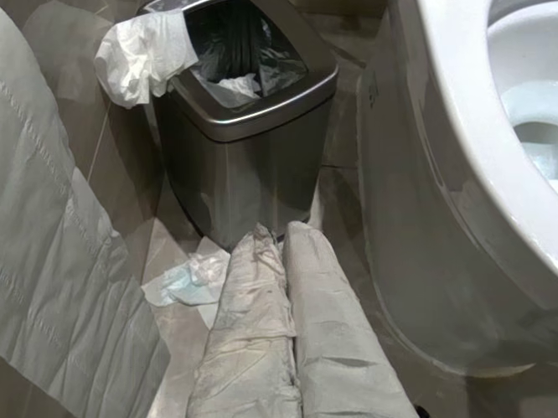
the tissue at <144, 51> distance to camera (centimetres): 58.4
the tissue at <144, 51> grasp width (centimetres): 10.5
